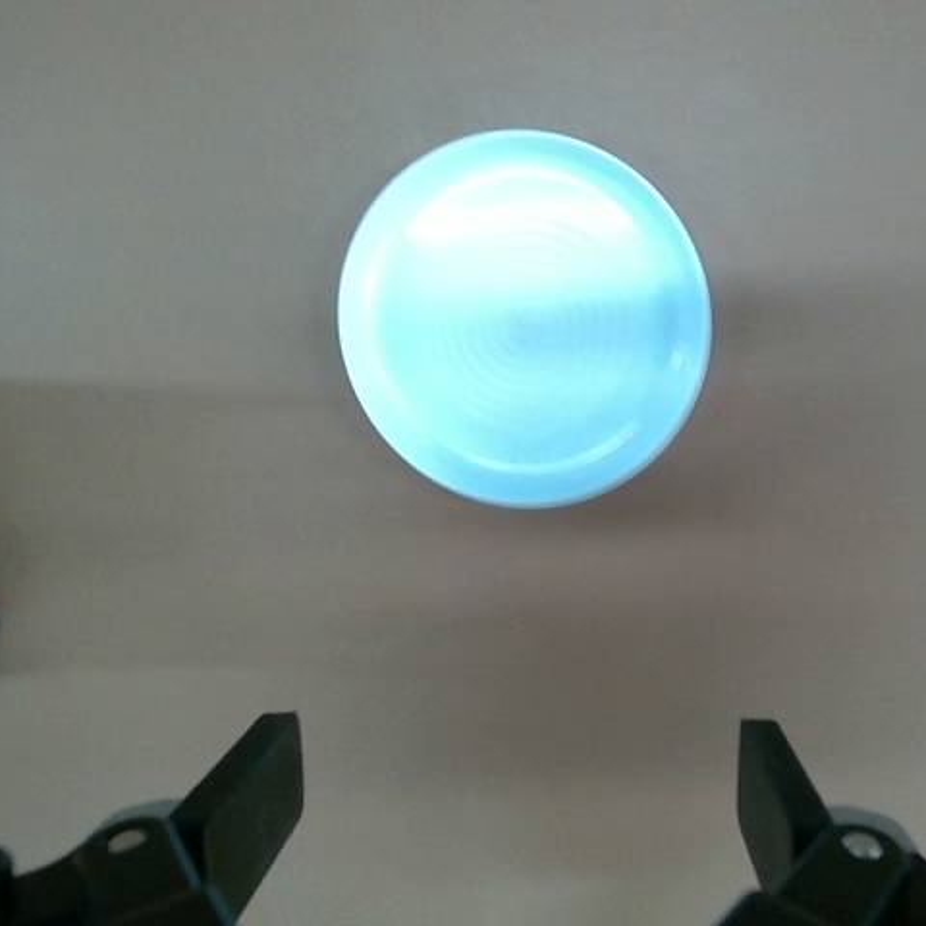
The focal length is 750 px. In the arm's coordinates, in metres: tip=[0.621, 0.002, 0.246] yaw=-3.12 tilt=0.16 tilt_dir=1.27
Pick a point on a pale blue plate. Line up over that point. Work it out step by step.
Pale blue plate: at (525, 319)
Where the gripper would land: (573, 454)
Offset right in the picture ~ -0.023 m
Offset up in the picture ~ 0.073 m
Picture right, in the arm's axes = (cos(yaw), sin(yaw)) = (cos(-3.12), sin(-3.12)) = (-1.000, -0.022)
Picture up, in the arm's axes = (-sin(yaw), cos(yaw)) = (0.022, -1.000)
Move = offset right * picture right + offset up * picture up = -0.023 * (-1.000, -0.022) + 0.073 * (0.022, -1.000) = (0.025, -0.072) m
Goal = tip + move = (0.621, 0.002) + (0.025, -0.072) = (0.646, -0.070) m
Distance to move = sqrt(0.025**2 + (-0.072)**2) = 0.076 m
Lined up before moving (within 0.02 m)? 0.076 >= 0.02, so no
